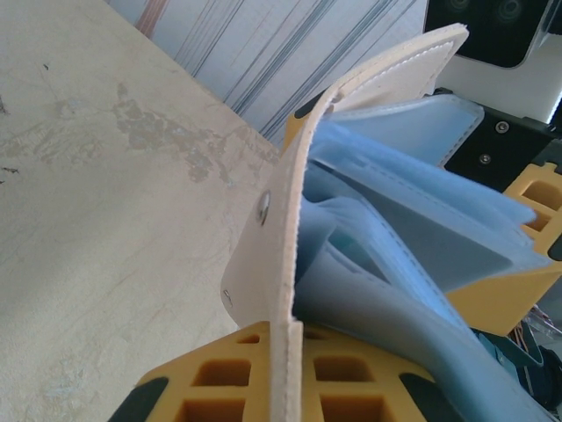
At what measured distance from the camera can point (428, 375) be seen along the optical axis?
62 mm

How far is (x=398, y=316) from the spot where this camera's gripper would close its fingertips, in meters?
0.035

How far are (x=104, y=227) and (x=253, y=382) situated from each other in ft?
1.042

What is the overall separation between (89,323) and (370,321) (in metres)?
0.274

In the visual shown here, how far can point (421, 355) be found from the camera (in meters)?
0.070

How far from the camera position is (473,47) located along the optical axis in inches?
5.42

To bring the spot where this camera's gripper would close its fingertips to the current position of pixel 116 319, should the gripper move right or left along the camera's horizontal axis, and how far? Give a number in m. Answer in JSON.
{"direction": "left", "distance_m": 0.140}

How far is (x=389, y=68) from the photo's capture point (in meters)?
0.099

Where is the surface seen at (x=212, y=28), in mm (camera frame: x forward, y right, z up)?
(612, -118, 324)

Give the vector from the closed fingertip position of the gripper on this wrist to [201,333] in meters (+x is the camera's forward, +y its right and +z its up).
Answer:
(0.244, -0.076, -0.089)

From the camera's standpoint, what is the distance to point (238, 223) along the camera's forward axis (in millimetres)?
463

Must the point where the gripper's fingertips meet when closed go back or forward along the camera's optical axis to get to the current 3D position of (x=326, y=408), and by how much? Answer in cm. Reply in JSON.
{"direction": "back", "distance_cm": 3.5}

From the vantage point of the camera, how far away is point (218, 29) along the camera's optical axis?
0.611 metres

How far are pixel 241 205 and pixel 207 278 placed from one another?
0.451ft

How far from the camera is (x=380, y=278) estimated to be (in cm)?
7.6

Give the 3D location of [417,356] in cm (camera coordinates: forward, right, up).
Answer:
(7.0, 2.9, -3.1)

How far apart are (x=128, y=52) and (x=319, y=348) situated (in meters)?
0.569

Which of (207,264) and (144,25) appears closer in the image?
(207,264)

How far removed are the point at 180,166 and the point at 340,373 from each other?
415 mm

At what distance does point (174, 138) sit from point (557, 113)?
429 millimetres

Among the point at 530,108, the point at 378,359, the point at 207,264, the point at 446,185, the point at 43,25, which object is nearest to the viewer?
the point at 378,359

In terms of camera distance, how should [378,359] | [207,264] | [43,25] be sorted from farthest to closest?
[43,25], [207,264], [378,359]

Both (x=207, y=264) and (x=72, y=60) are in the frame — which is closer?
(x=207, y=264)

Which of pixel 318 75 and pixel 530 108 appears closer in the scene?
pixel 530 108

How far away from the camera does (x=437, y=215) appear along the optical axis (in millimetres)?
90

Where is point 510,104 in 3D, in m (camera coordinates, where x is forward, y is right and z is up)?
(0.141, 0.097, 0.043)

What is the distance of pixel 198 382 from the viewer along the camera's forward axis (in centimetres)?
6.4
